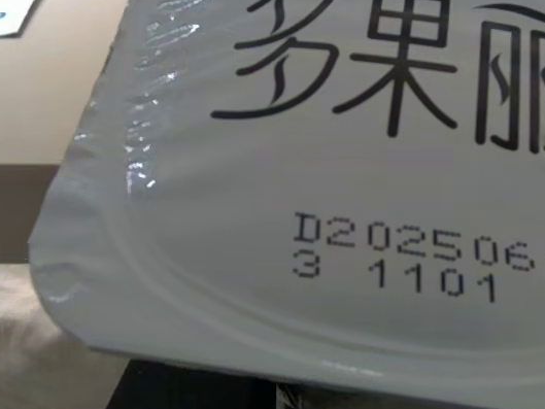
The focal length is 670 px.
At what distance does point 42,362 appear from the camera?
76.4cm

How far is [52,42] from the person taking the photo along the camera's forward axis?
0.567 m

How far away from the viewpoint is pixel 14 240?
494 millimetres

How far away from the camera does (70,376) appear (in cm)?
76.6

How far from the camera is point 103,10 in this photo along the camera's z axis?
0.609 meters

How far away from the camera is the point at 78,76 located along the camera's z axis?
52.3 cm

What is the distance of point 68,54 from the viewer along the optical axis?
0.550 meters
